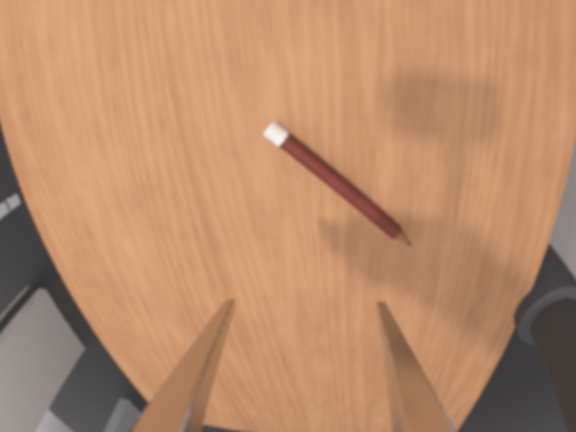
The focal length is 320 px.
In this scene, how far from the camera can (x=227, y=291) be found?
0.32 meters

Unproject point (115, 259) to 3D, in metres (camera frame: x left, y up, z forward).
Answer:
(0.200, -0.046, 0.333)

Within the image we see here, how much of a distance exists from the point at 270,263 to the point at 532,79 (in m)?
0.27

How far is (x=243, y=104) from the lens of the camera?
22.6 cm

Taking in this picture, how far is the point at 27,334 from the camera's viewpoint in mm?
1331

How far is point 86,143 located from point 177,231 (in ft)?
0.42

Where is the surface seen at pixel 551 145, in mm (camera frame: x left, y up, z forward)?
(-203, 60, 188)

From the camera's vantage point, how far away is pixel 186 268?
31.6 centimetres

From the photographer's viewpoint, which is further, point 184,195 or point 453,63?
point 184,195

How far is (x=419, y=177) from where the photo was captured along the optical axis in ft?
0.74

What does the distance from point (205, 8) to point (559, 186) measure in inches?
12.21

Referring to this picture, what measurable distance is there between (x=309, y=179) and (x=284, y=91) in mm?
69

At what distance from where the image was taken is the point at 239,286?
314mm

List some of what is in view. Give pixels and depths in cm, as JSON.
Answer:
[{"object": "marker", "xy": [336, 181], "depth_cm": 22.9}]

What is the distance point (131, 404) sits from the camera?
2.07 m

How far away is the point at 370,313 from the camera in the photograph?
0.990 feet
